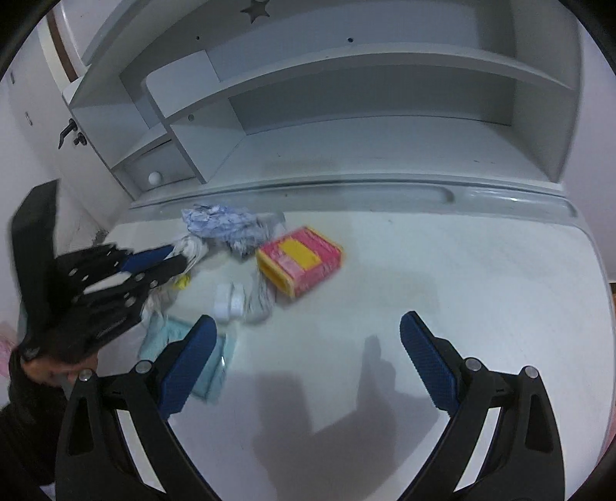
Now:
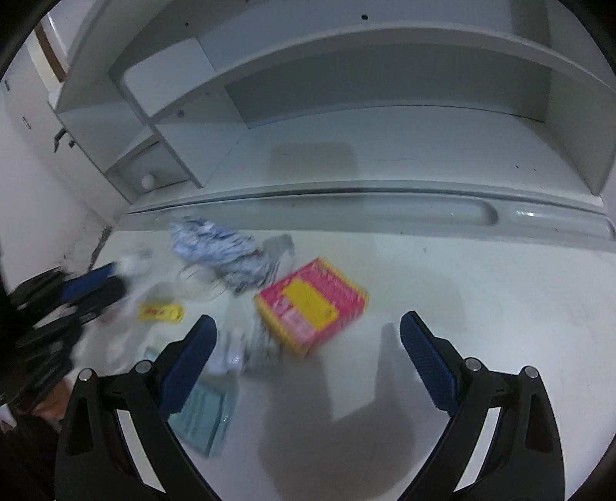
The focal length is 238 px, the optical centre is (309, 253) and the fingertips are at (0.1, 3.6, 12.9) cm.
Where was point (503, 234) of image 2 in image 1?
[459, 210]
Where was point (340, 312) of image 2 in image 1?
[322, 258]
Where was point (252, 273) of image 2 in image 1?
[255, 238]
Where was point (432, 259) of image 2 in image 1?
[396, 228]
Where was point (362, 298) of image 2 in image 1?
[339, 250]
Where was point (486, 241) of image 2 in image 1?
[443, 215]
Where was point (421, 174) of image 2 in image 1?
[390, 168]
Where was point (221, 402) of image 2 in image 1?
[222, 344]
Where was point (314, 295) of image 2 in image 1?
[302, 247]
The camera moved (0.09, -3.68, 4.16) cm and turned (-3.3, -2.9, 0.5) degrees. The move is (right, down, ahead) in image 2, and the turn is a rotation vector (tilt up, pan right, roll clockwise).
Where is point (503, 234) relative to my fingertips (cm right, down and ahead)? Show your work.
Match in image 1: (459, 210)
Lens distortion: too large to triangulate
Depth by eye ≈ 12.7 cm
Right of the camera ≈ 13.9 cm
Down from the camera ≈ -1.3 cm
From the fingertips = (right, down, depth) - fingertips = (13.9, -1.3, 12.7) - (0.1, 3.6, 12.9) = (13.8, -4.9, -0.2) cm
Between the fingers? no
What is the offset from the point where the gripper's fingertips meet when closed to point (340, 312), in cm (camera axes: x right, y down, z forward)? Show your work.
Match in image 1: (322, 258)
Lens distortion: small
Without the rotation = (322, 258) rotated by (3.3, 2.9, -0.5) degrees = (334, 244)
Disparity in y = 244 - 312 = -68 px
Pixels from centre = 244 - 253 = -9 px
Depth = (focal length * move down - pixels from centre * move ahead) / disparity = (238 * (-3.68) - (-9) * 4.16) / (-68) = (-875.84 - (-37.44)) / (-68) = -838.4 / (-68) = 12.3 cm
Right of the camera = (x - centre x) * depth / focal length = (340 - 309) * 12.3 / 238 = 1.6 cm
Down from the camera = (y - centre y) * depth / focal length = (312 - 253) * 12.3 / 238 = 3.0 cm
From the fingertips = (right, down, depth) - fingertips = (1.6, 3.0, 12.3) - (0.1, 3.6, 12.9) = (1.5, -0.6, -0.6) cm
Between the fingers? yes
